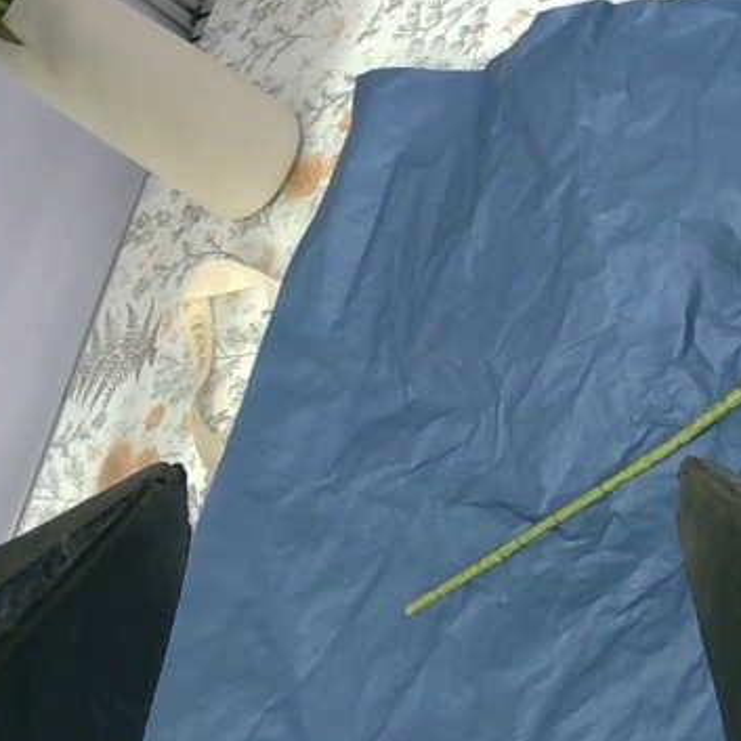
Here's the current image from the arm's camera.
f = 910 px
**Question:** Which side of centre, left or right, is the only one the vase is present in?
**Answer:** Left

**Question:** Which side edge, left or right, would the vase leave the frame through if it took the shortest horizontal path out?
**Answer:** Left

